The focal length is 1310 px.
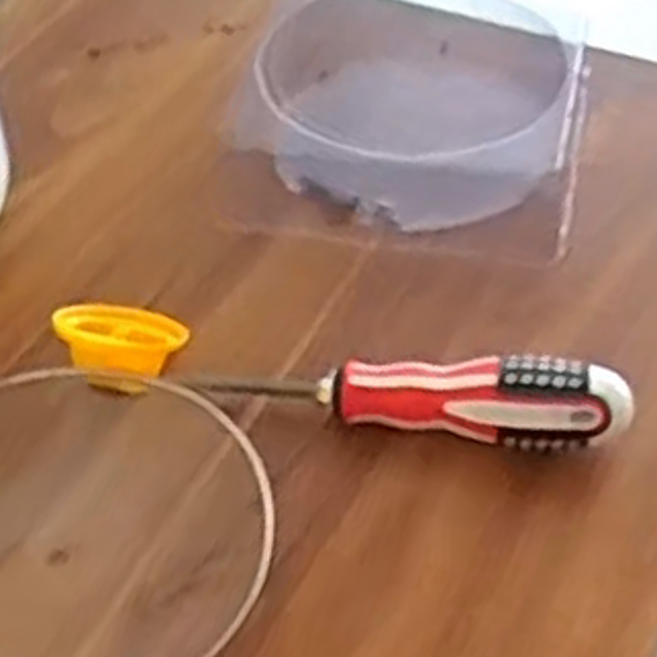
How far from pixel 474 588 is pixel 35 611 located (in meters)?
0.161

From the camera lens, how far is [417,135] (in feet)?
2.241

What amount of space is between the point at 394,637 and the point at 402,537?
0.041 meters

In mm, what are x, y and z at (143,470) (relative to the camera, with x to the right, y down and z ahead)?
(-73, 55, 517)

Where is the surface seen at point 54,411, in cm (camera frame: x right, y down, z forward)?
(-11.2, 3.3, 53.4)

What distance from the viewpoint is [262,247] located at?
614 millimetres

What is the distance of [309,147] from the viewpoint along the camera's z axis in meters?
0.601

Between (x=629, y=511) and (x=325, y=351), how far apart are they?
150 mm

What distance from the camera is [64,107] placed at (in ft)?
2.339

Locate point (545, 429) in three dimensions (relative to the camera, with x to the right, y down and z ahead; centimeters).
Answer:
(8.3, 3.8, 50.7)

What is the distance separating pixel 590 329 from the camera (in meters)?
0.571

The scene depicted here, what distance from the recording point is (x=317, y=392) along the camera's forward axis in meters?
0.535

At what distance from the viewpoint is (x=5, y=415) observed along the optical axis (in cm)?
53.0

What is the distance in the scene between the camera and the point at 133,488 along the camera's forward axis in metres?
0.513

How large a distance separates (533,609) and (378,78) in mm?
320

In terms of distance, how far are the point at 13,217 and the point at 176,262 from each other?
0.086m

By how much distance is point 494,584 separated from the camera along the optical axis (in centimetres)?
48.9

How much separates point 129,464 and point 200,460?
3.0 cm
